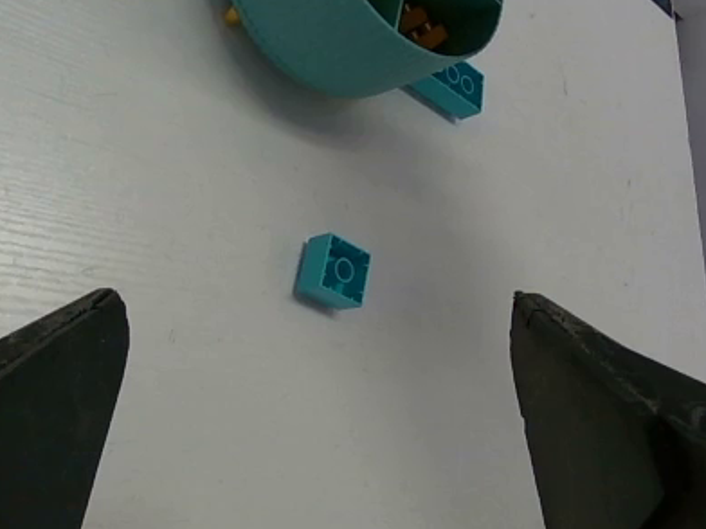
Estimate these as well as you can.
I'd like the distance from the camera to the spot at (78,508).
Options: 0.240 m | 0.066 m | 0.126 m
0.126 m
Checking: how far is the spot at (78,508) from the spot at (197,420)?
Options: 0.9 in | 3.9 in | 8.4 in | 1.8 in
8.4 in
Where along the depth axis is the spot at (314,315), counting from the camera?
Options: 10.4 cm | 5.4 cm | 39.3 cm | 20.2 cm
39.3 cm
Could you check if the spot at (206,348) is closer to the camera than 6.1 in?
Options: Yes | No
No
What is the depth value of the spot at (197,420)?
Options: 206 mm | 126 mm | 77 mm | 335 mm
335 mm
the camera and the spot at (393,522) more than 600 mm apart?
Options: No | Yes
No
